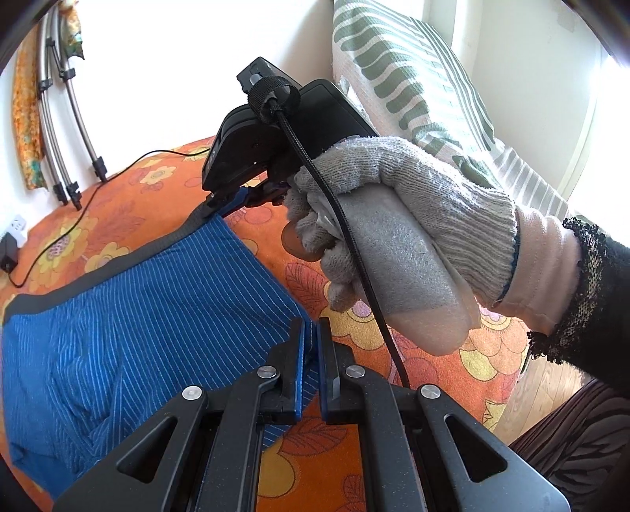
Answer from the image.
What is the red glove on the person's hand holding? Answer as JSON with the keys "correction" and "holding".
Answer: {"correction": "the glove is grey, not red", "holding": "a black device with a cable"}
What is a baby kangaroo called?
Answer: A joey
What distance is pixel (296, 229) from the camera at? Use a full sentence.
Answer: The depth at pixel (296, 229) is 0.145 metres.
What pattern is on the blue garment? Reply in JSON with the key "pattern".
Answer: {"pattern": "thin light stripes"}
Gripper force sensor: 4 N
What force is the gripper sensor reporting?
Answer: The gripper force sensor reads 4 N.
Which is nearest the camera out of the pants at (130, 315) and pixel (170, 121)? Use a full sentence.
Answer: Between pixel (170, 121) and the pants at (130, 315), the nearer to the camera turns out to be the pants at (130, 315).
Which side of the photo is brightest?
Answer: The right side
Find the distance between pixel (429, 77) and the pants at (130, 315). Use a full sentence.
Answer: distance from pixel (429, 77) to the pants at (130, 315) is roughly 0.731 metres
